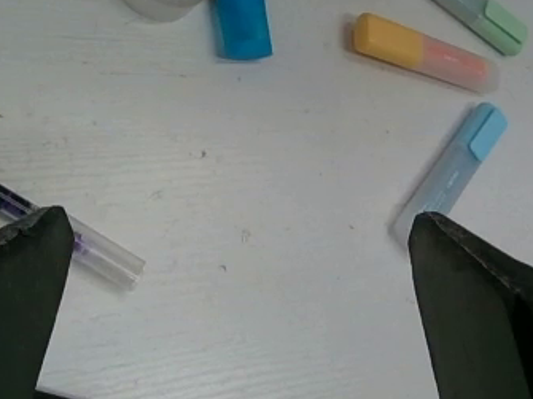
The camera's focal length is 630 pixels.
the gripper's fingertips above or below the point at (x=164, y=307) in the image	above
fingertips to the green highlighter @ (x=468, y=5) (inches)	12.4
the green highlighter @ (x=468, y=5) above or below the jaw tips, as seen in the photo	above
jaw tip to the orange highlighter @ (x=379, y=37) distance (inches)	9.1
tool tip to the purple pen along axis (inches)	2.2
